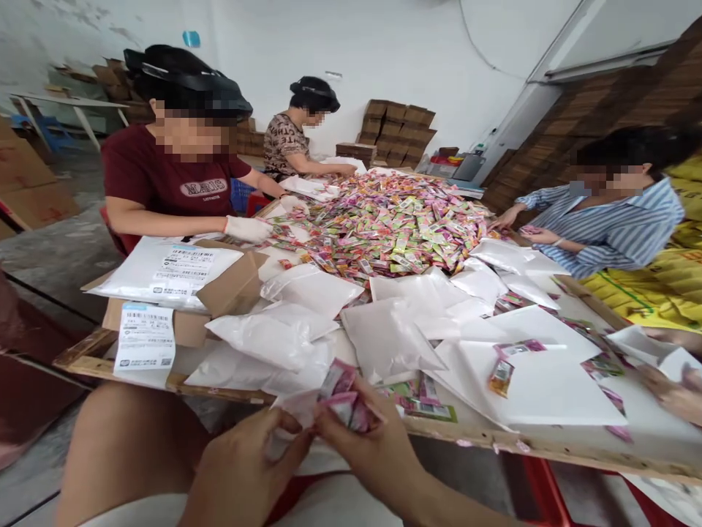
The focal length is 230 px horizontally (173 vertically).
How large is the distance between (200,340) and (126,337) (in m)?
0.112

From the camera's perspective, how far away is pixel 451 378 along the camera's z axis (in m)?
0.455

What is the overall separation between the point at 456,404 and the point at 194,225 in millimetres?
778

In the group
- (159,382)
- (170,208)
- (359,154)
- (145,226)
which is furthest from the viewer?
(359,154)

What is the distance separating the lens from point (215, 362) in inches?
13.49

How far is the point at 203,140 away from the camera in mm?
556

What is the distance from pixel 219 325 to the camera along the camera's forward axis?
1.082 ft

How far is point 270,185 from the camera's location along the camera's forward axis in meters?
0.867

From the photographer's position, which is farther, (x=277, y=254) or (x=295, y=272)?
(x=277, y=254)

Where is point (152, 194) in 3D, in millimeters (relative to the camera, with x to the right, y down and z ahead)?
(-568, -262, 599)

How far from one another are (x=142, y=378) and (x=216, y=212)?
684 millimetres

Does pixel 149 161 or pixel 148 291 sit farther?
pixel 149 161

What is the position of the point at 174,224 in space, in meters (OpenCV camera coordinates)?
(-0.465, -0.136, 0.560)

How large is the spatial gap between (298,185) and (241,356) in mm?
1075

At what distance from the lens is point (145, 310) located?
324 mm

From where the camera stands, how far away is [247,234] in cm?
60.4

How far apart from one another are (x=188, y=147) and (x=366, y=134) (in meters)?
4.136

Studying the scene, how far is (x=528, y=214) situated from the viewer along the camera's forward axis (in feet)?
7.317

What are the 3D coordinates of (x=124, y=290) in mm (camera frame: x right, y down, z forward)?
(-354, 57, 328)

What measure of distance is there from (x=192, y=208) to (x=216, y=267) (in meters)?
0.497

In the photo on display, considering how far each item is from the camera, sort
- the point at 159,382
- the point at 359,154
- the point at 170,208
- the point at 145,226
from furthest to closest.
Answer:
1. the point at 359,154
2. the point at 170,208
3. the point at 145,226
4. the point at 159,382

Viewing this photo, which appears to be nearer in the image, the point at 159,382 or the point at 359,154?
the point at 159,382

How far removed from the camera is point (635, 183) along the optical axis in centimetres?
90.1
